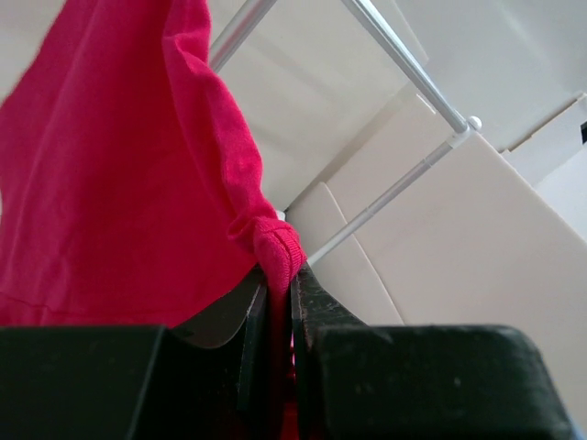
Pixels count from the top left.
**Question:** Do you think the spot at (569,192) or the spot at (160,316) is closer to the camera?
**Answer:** spot at (160,316)

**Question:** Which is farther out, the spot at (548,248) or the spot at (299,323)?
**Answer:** spot at (548,248)

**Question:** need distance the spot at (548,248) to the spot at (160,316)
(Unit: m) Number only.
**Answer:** 0.715

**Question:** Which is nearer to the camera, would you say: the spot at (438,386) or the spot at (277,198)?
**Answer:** spot at (438,386)

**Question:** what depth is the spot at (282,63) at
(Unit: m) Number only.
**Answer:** 0.668

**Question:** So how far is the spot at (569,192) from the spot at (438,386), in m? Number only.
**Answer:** 2.062

